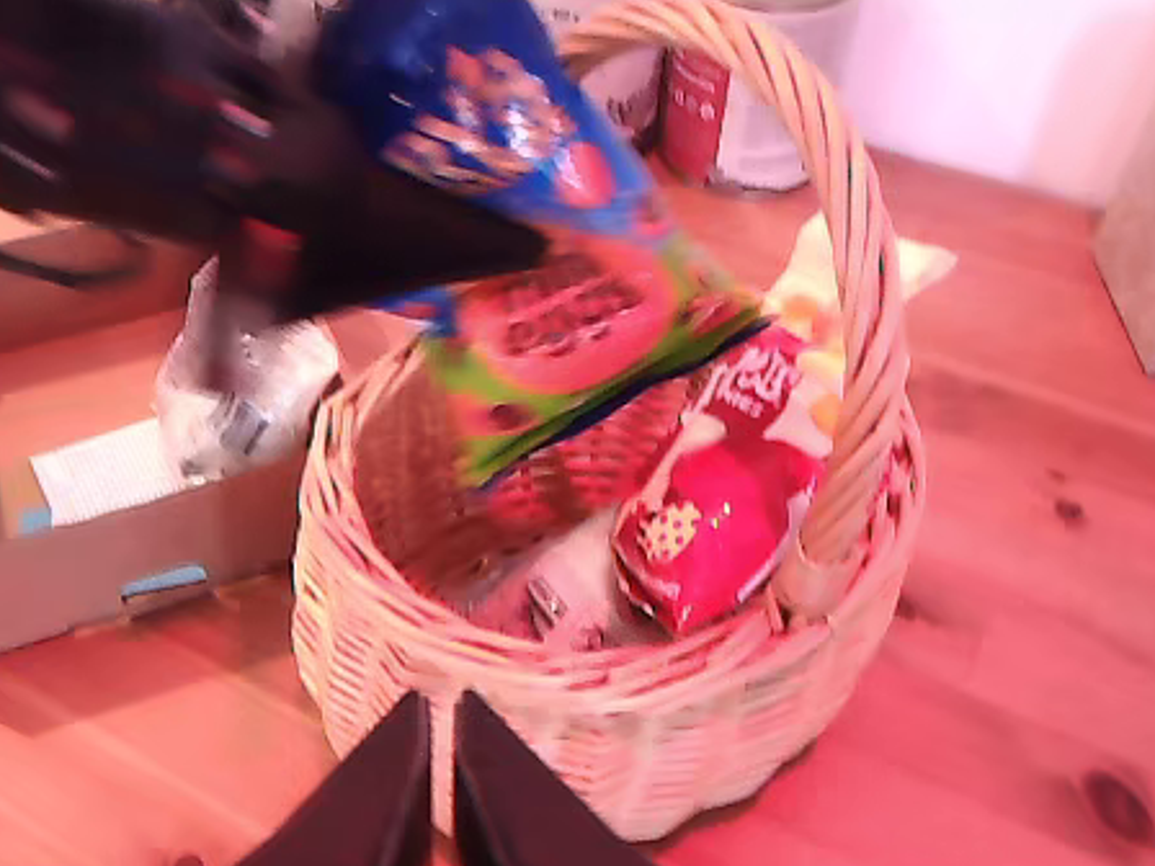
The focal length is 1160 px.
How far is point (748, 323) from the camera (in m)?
0.344
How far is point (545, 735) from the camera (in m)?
0.327
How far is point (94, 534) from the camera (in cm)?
43.9
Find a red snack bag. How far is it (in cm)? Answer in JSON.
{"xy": [723, 501], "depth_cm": 33.0}
